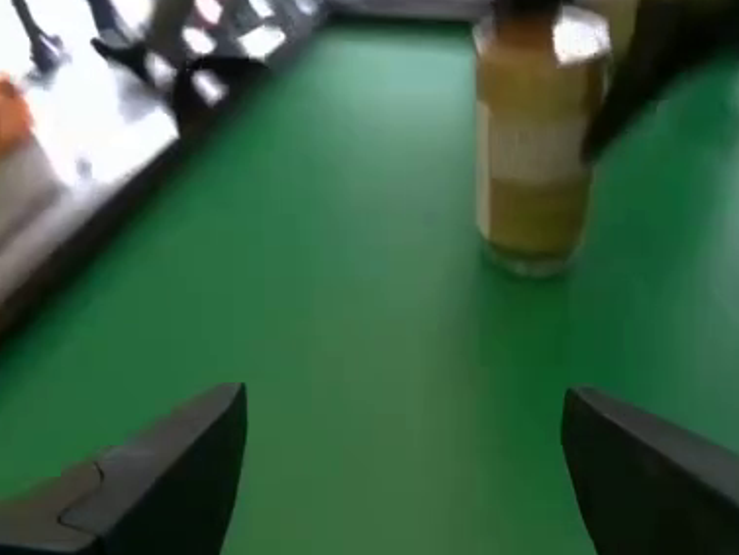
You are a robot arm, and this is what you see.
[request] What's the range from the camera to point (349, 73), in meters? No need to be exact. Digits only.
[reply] 0.54
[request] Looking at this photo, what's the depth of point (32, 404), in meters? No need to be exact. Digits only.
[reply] 0.28
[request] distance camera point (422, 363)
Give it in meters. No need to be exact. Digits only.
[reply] 0.29
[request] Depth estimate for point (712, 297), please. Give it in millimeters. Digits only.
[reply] 319
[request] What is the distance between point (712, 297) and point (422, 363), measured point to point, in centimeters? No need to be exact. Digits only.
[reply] 15
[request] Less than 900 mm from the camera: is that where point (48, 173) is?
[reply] no
